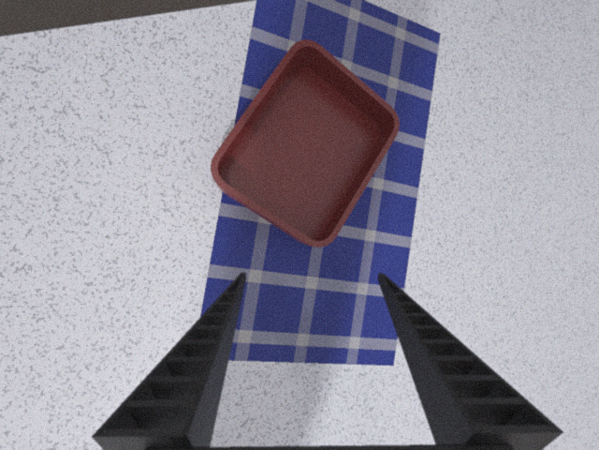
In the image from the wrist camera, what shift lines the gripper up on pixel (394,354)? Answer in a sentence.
Move 102 mm to the right and 171 mm down to align with pixel (394,354).

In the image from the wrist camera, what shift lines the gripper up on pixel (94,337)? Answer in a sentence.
Move 181 mm to the left and 93 mm down to align with pixel (94,337).

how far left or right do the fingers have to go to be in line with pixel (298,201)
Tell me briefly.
Best guess: 7 mm to the left.

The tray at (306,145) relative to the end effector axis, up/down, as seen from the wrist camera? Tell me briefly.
42 mm up relative to the gripper axis.

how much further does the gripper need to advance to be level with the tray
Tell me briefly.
Around 150 mm forward.

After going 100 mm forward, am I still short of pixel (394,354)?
no

